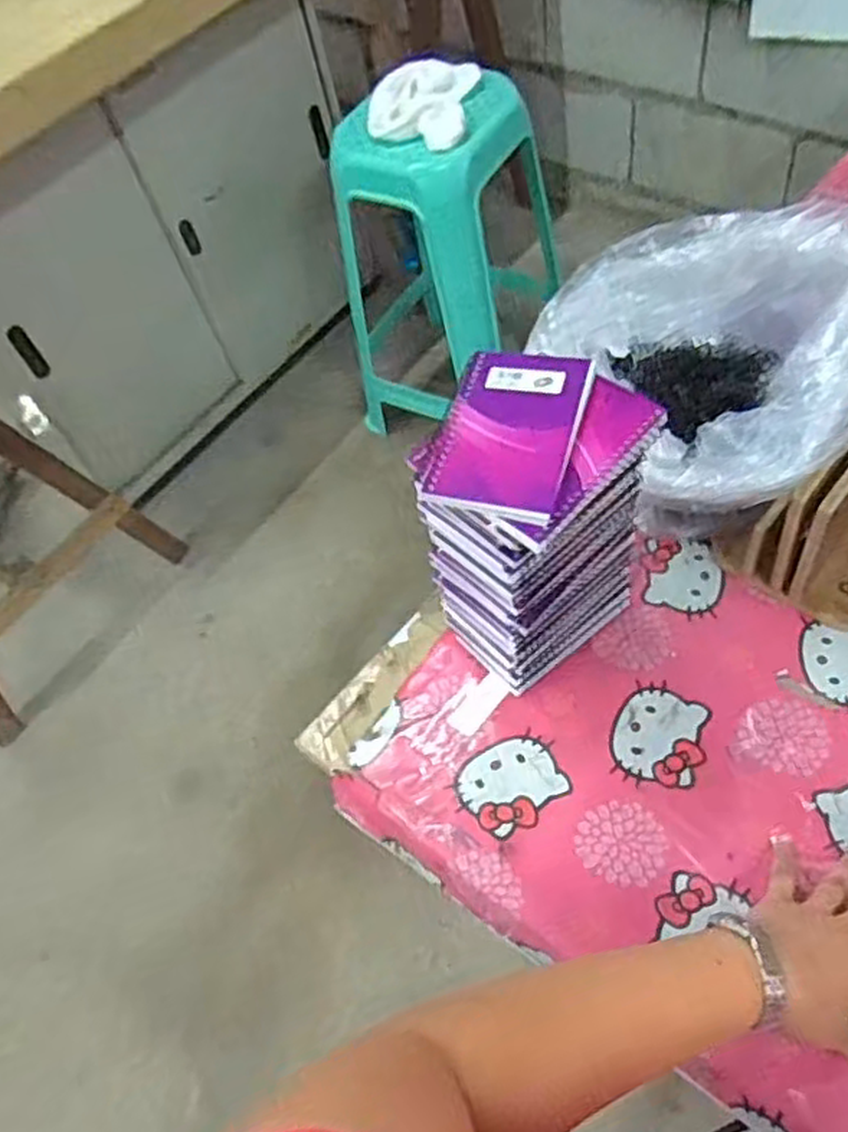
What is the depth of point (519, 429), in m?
0.52
